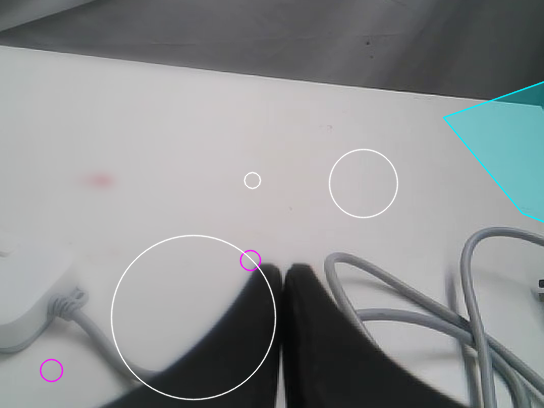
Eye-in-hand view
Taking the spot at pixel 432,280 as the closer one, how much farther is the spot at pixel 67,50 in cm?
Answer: Approximately 85.4 centimeters.
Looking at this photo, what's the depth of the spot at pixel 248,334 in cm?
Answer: Approximately 8.4 centimeters.
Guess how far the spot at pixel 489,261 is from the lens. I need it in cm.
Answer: Approximately 40.4 centimeters.
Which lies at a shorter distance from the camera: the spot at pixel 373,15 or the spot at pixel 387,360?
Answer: The spot at pixel 387,360.
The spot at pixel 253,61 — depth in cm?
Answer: Approximately 122.8 centimeters.
